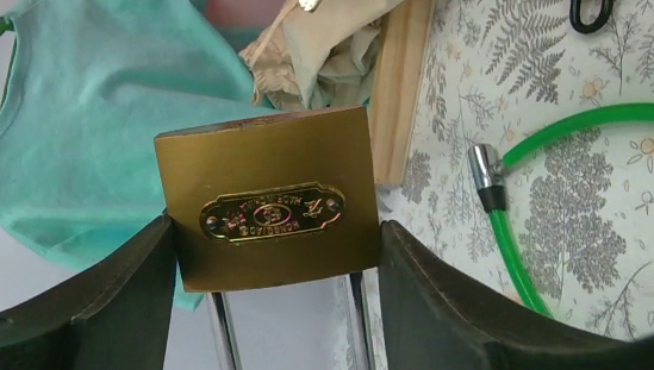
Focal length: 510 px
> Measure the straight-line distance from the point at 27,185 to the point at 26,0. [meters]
0.28 meters
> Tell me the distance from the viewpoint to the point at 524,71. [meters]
0.43 meters
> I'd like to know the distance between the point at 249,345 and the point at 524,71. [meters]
0.51 meters
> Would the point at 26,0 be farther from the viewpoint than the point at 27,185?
yes
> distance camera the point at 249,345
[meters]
0.72 meters
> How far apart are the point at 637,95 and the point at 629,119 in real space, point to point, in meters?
0.02 meters
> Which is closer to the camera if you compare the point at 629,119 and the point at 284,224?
the point at 284,224
